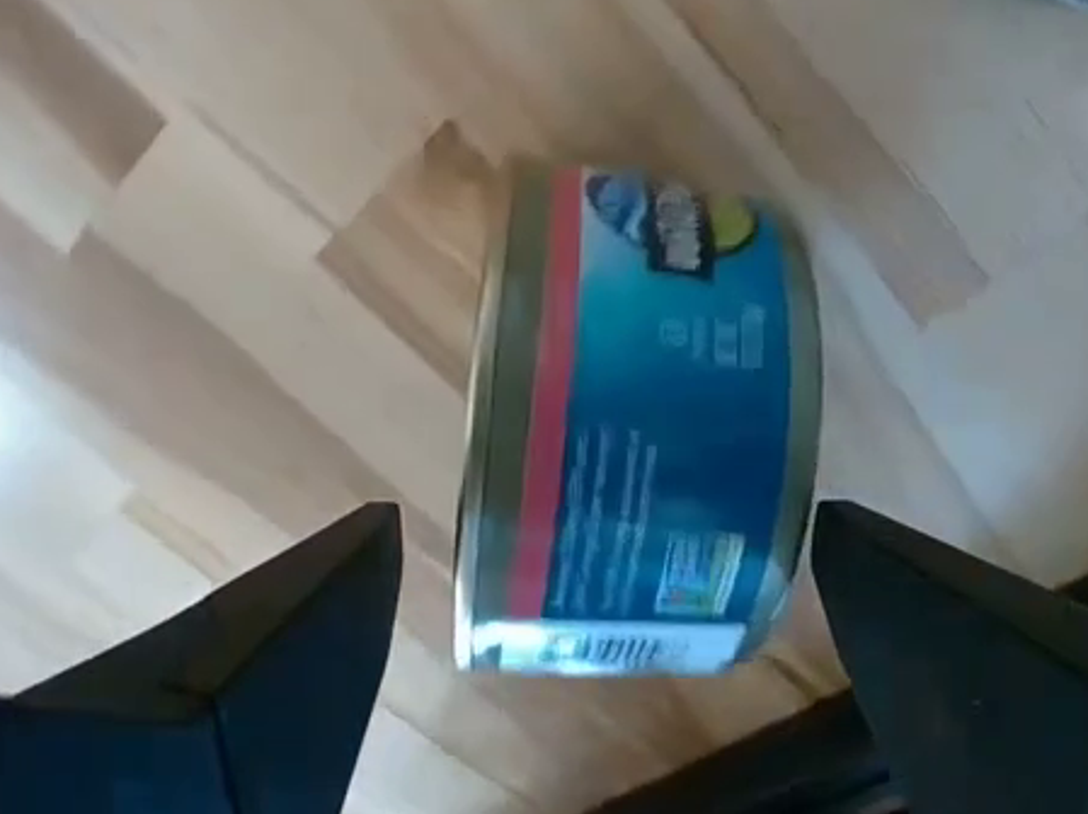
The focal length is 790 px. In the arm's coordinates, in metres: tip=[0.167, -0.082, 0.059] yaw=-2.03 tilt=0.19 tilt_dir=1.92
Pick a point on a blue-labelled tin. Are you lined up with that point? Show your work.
Blue-labelled tin: at (643, 422)
Spot straight below the gripper: (618, 540)
Gap right in the image ~ 0.003 m
Gap up in the image ~ 0.021 m
Image right, in the arm's axes = (cos(yaw), sin(yaw)) = (cos(-2.03), sin(-2.03)) = (-0.443, -0.896)
Image up, in the arm's axes = (-sin(yaw), cos(yaw)) = (0.896, -0.443)
Move = gap right * image right + gap up * image up = 0.003 * (-0.443, -0.896) + 0.021 * (0.896, -0.443) = (0.017, -0.012) m
Target = tip + move = (0.167, -0.082) + (0.017, -0.012) = (0.184, -0.094) m
Length of the move = sqrt(0.017**2 + (-0.012)**2) = 0.021 m
Lined up (within 0.02 m)? 0.021 >= 0.02, so no
